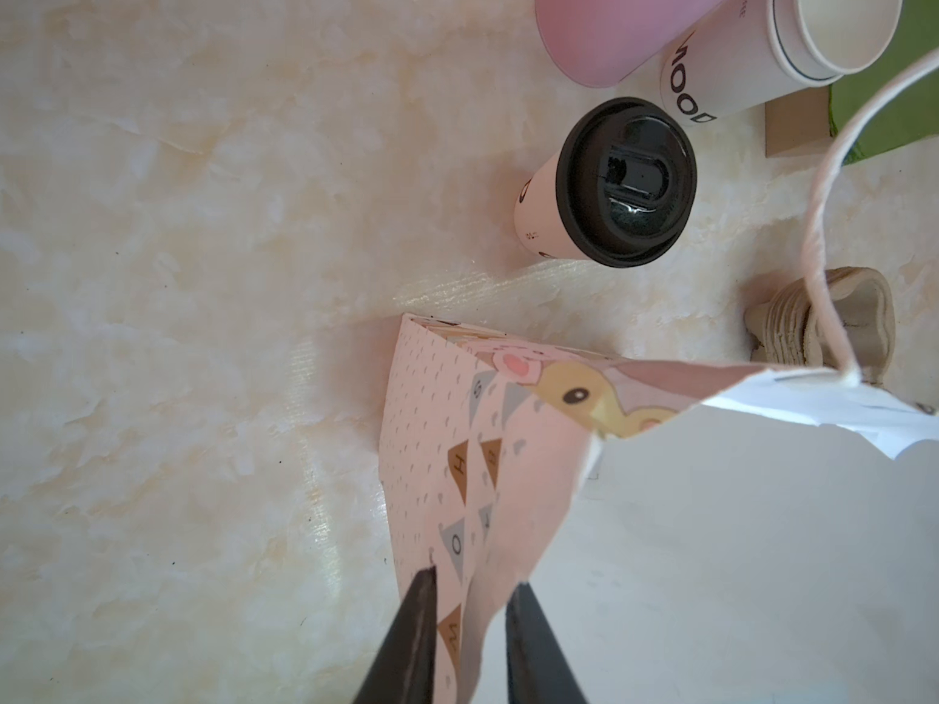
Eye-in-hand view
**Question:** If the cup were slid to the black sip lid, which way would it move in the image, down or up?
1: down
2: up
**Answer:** 1: down

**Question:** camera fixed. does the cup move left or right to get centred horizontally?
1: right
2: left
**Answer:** 2: left

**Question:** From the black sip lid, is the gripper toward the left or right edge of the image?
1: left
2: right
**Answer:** 1: left

